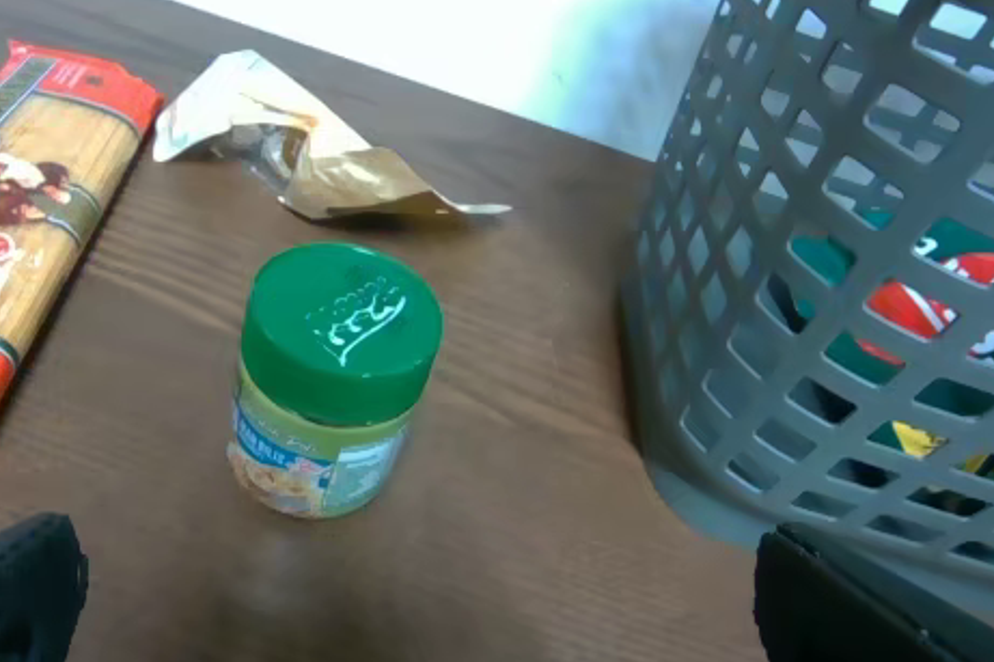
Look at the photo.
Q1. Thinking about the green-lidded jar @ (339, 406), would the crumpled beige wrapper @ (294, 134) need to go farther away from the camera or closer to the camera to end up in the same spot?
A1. closer

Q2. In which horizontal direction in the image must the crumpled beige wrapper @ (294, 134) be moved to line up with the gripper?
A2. right

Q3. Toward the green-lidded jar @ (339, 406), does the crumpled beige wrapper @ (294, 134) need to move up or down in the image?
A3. down

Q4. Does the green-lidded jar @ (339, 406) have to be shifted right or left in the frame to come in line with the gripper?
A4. right

